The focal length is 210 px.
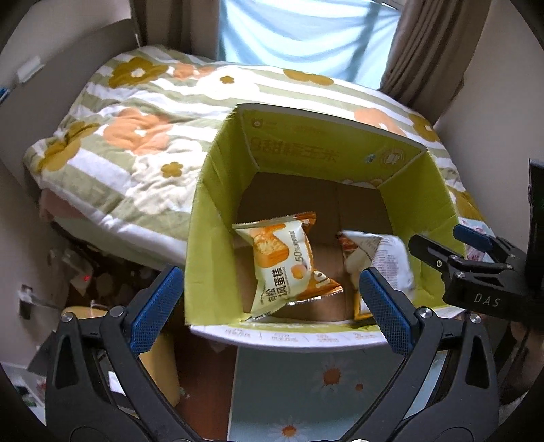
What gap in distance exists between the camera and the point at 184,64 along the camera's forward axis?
88.9cm

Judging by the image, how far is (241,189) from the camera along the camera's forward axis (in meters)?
0.313

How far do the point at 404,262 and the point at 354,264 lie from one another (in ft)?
0.223

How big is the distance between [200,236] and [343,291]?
0.204m

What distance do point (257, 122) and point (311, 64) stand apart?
1.177 metres

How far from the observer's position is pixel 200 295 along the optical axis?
5.74 inches

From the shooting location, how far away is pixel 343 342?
132 millimetres

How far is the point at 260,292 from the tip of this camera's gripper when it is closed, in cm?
10.4

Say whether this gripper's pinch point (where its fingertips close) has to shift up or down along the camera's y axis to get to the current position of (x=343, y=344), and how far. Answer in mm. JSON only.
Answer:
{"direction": "down", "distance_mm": 69}

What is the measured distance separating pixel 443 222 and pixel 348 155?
181 millimetres

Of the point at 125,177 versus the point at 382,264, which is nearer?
the point at 382,264

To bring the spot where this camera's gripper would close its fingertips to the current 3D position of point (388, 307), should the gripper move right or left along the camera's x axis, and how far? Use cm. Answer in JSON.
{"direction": "right", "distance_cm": 5.2}

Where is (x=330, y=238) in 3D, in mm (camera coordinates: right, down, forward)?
(87, 43, 301)

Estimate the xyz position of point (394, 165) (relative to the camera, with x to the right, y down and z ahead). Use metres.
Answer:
(0.208, -0.074, 0.307)

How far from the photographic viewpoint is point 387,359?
220mm

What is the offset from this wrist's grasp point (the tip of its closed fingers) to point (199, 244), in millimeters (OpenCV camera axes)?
(-59, -6, 33)

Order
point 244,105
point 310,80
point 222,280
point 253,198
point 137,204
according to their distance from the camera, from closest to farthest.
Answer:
point 222,280 < point 244,105 < point 253,198 < point 137,204 < point 310,80

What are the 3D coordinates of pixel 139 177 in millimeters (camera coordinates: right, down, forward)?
(-386, -92, 519)

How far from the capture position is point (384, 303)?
0.258ft

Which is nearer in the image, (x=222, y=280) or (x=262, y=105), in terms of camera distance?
(x=222, y=280)

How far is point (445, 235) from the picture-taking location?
0.219 m

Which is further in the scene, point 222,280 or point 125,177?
point 125,177

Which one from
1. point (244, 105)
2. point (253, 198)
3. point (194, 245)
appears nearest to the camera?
point (194, 245)

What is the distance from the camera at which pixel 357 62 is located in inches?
39.94

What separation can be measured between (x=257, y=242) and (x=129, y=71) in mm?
1128

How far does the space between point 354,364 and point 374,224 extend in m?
0.227

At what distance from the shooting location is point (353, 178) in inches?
13.52
